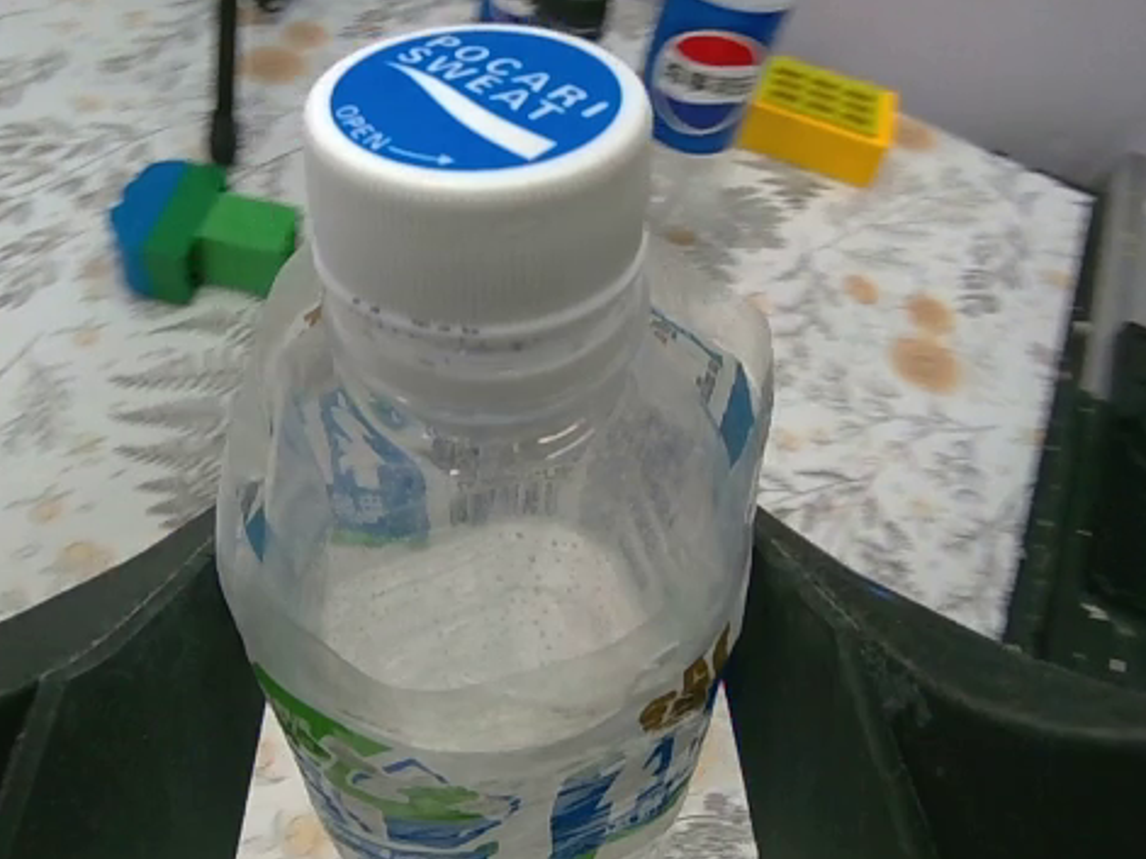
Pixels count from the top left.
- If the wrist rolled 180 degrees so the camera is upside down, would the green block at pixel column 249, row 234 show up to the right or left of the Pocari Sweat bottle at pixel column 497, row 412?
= right
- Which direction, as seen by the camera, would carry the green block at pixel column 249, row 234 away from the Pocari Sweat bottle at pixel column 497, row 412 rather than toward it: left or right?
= left
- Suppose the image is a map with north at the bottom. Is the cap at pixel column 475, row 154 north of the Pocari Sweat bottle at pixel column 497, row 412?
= no
